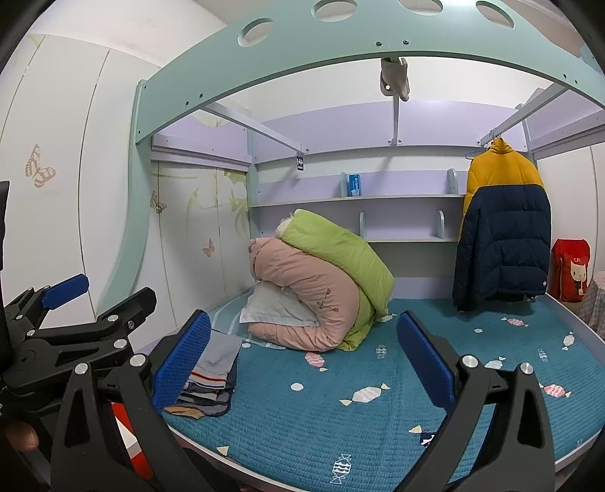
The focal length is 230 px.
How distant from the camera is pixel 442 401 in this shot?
0.215 feet

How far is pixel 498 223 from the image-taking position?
77.4 centimetres

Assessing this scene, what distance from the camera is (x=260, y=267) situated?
1.029 meters

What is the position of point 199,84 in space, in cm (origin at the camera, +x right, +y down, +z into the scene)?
(-30.1, -48.9, 52.4)

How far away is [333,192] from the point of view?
1.343 metres

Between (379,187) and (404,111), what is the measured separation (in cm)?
48.4

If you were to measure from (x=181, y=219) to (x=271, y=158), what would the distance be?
71.3cm

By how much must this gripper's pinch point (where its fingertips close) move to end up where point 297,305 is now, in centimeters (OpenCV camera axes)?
(-1.8, 19.5, 83.2)

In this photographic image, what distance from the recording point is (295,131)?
1.340 meters

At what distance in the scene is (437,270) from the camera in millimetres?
1238

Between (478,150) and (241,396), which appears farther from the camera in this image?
(478,150)

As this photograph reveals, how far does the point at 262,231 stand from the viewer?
1.565m

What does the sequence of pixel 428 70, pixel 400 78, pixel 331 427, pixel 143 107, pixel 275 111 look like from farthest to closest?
1. pixel 275 111
2. pixel 428 70
3. pixel 143 107
4. pixel 331 427
5. pixel 400 78

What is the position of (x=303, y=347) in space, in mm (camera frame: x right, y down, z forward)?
(6, 396, 898)

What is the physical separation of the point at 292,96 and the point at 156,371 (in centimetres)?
161.7

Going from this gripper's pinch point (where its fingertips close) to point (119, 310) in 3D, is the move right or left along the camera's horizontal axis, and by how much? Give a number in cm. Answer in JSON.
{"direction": "left", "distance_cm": 11.0}

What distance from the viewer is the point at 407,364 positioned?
2.459 ft

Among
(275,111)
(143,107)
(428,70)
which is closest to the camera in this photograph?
(143,107)

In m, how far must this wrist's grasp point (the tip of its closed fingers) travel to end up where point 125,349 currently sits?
0.096

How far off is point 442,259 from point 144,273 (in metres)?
1.539

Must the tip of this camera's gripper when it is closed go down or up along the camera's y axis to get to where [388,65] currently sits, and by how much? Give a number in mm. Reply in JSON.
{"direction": "up", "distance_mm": 467}

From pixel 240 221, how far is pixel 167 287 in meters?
0.650

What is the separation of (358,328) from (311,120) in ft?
3.902

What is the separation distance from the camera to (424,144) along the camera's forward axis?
3.547 ft

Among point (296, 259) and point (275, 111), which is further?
point (275, 111)

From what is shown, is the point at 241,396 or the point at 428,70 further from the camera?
the point at 428,70

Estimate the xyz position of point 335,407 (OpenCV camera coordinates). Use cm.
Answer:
(10.2, 47.8, 59.5)
